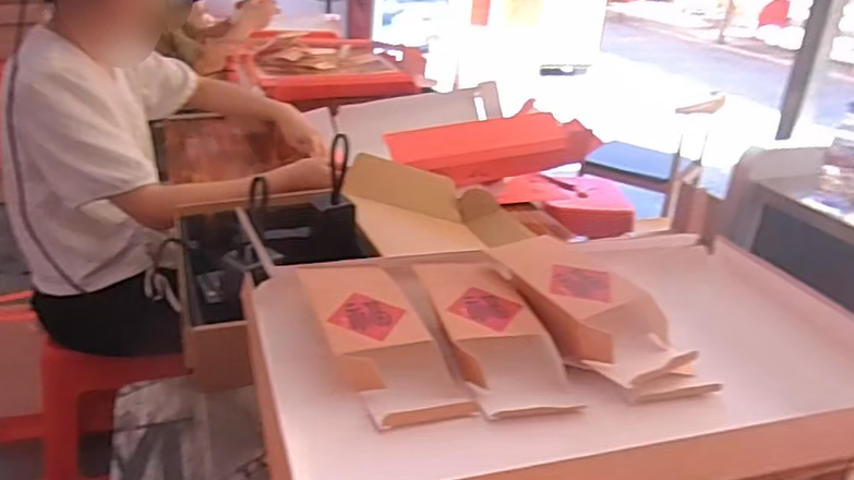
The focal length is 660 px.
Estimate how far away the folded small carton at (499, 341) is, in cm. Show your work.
Edges: (414, 267), (583, 405)
Actual size ≈ 19.2 cm
Apparent size = √((583 − 414)² + (405 − 267)²) = 218 px
Distance from the camera = focal length × actual size ÷ apparent size = 660 × 19.2 ÷ 218 = 58.1 cm
